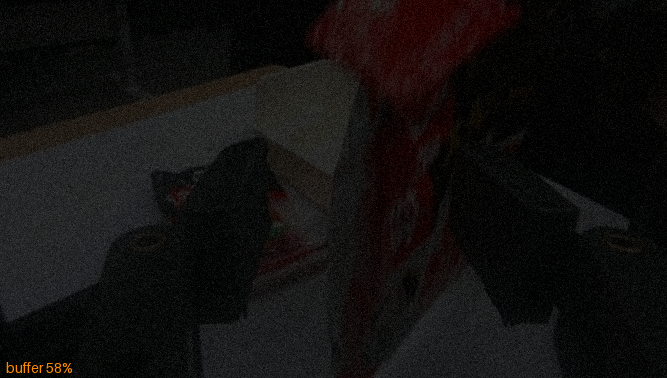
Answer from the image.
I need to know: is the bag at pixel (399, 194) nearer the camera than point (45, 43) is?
yes
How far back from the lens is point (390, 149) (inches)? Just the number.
5.7
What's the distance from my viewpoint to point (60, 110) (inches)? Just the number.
64.5
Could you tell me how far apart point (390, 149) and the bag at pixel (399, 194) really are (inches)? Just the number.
0.9
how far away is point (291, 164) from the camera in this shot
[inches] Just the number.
15.6
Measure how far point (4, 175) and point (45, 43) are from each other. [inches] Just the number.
59.4
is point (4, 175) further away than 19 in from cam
no
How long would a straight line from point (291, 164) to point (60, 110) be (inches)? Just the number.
65.5
